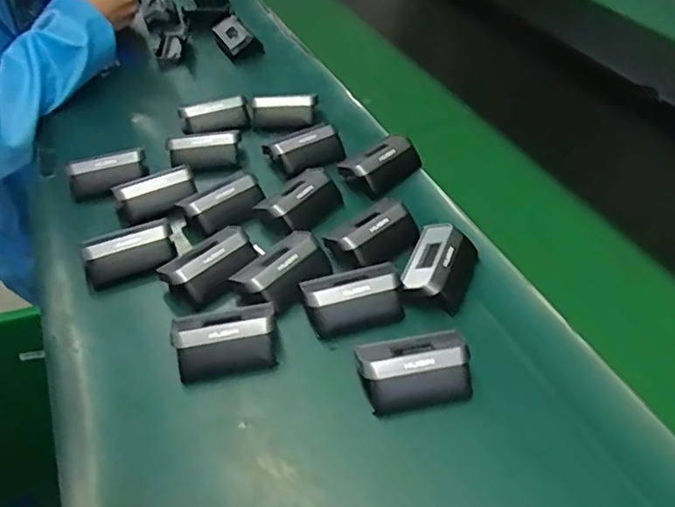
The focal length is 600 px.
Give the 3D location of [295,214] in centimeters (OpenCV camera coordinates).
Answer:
(-3.7, -3.4, 52.8)

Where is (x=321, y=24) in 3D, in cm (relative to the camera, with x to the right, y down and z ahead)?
(-3.3, -47.5, 124.9)

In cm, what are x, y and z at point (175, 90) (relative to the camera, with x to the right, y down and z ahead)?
(-19.8, -20.0, 73.8)

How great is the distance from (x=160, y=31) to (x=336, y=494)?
0.719 m

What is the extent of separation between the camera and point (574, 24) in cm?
111.8

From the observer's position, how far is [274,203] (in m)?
0.529

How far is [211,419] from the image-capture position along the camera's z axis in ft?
1.319

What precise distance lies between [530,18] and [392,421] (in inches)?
43.93

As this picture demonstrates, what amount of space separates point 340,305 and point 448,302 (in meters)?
0.084

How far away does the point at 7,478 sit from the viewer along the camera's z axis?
2.605 ft

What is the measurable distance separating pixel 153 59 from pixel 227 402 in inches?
21.53

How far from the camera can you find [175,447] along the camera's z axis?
0.388 metres

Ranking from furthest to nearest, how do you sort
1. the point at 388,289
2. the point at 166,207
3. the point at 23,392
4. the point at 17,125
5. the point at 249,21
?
the point at 249,21
the point at 23,392
the point at 17,125
the point at 166,207
the point at 388,289

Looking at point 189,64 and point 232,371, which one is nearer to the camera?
point 232,371

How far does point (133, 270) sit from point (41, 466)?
0.466 metres

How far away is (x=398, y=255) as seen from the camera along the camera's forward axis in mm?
495

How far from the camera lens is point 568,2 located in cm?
113.5

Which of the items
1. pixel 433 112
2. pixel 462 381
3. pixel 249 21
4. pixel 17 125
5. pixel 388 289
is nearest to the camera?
pixel 462 381

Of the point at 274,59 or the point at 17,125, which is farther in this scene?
the point at 274,59

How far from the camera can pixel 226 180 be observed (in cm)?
55.0

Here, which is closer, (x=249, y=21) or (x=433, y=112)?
(x=249, y=21)

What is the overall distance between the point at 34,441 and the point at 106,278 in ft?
1.372

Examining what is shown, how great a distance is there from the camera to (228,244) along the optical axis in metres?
0.486
